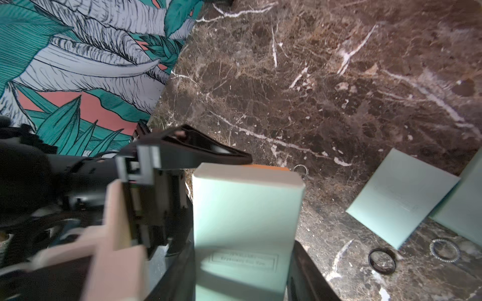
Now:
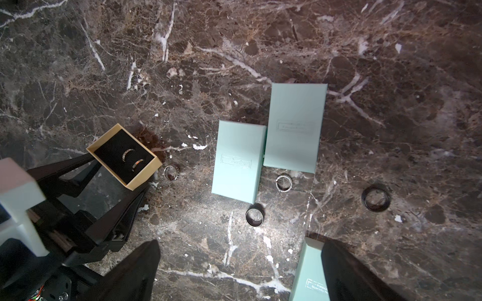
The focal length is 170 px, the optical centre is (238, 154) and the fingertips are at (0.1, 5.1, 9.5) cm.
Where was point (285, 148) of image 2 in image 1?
out of view
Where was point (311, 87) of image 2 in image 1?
out of view
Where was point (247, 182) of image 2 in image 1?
[400, 225]
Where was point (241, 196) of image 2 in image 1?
[385, 235]
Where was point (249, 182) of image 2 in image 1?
[404, 226]
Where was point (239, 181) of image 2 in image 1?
[390, 219]
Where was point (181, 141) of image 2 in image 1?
[323, 149]
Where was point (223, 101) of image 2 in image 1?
[393, 130]
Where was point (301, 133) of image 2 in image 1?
out of view
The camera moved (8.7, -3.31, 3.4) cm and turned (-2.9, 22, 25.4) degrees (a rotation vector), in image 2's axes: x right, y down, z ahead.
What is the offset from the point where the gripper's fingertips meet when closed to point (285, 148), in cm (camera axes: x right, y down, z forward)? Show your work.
In image 1: out of view, so can't triangulate
Depth by eye: about 17.0 cm
Right of the camera = (x - centre x) * depth / focal length = (285 - 238) * 17.0 / 170 = 4.7 cm
Down from the camera = (y - centre y) * depth / focal length = (148 - 154) * 17.0 / 170 = -0.6 cm
Offset = (right, down, depth) - fingertips = (4.7, -0.6, 17.0) - (0.1, 5.1, 9.5) = (4.6, -5.7, 7.5) cm
Between the fingers? no
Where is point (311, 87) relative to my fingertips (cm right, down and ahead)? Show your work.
In image 1: out of view, so can't triangulate
Depth by eye: about 16.1 cm
Right of the camera: about 7.0 cm
Down from the camera: about -5.9 cm
Offset = (right, down, depth) - fingertips = (7.0, -5.9, 16.1) - (0.1, 5.1, 9.5) = (6.9, -11.0, 6.6) cm
Between the fingers? no
